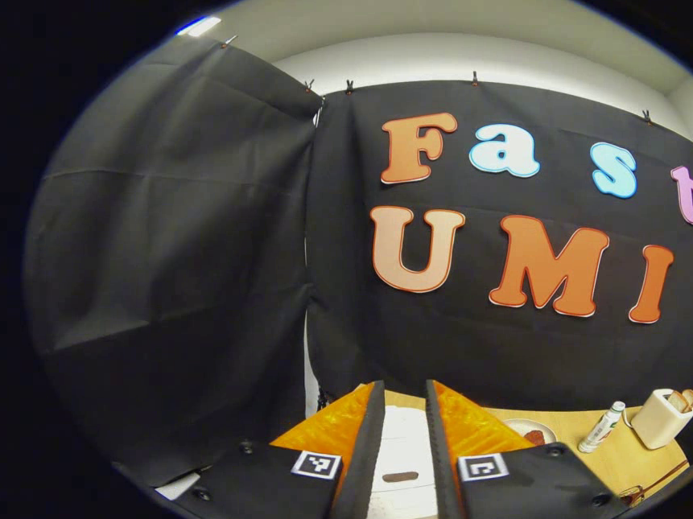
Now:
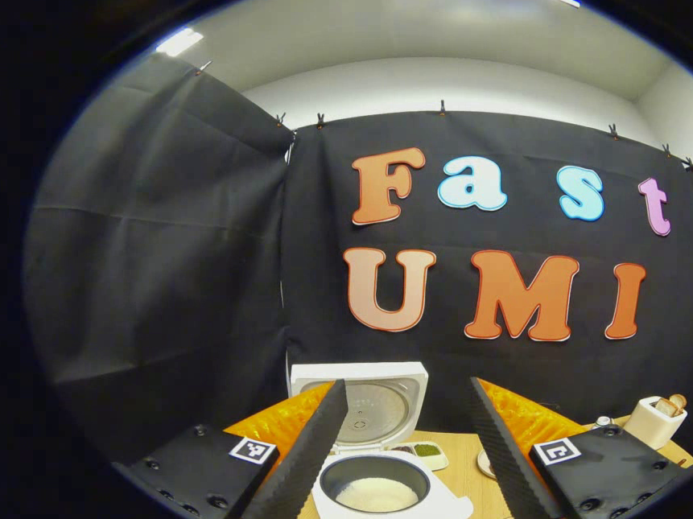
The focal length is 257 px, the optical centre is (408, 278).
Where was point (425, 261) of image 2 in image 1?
[453, 222]
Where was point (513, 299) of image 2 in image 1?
[540, 268]
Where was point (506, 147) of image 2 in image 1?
[540, 119]
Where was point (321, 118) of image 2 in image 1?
[350, 85]
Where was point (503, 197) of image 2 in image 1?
[536, 165]
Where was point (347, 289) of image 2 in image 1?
[372, 247]
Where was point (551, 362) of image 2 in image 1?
[573, 338]
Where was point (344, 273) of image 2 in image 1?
[370, 231]
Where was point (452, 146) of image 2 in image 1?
[485, 113]
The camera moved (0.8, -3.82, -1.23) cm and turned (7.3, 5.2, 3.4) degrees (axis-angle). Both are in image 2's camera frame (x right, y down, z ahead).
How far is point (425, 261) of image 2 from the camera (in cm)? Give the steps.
Match in image 1: (453, 222)
Lens distortion: too large to triangulate
Estimated depth ~ 80.6 cm
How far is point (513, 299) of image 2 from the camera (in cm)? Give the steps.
Match in image 1: (540, 268)
Lens distortion: too large to triangulate
Estimated depth ~ 74.9 cm
